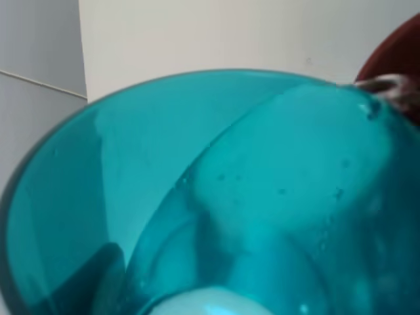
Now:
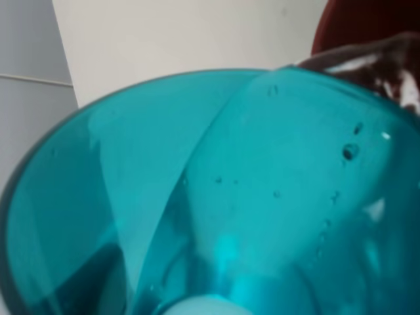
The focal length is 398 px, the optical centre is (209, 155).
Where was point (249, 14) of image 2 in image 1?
[274, 58]
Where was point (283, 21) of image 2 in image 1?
[306, 69]
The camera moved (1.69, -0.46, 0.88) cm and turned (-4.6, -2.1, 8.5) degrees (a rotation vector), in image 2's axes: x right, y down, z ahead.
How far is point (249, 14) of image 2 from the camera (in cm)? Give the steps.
Match in image 1: (274, 58)
Lens distortion: small
Corrected for the turn = (274, 58) rotated by (4.6, 2.1, -8.5) degrees = (273, 13)
Shift in x = 273 − 249 = 24 px
Pixels from centre = 273 − 209 = 64 px
Depth = (focal length × move right − pixels from centre × move ahead) / shift = (398 × 1.69 − 64 × 0.88) / 24 = (672.62 − 56.32) / 24 = 616.3 / 24 = 25.7 cm
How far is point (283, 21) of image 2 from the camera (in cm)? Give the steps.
Match in image 1: (306, 69)
Lens distortion: small
Corrected for the turn = (306, 69) rotated by (4.6, 2.1, -8.5) degrees = (307, 19)
Shift in x = 307 − 283 = 24 px
Pixels from centre = 307 − 209 = 98 px
Depth = (focal length × move right − pixels from centre × move ahead) / shift = (398 × 1.69 − 98 × 0.88) / 24 = (672.62 − 86.24) / 24 = 586.38 / 24 = 24.4 cm
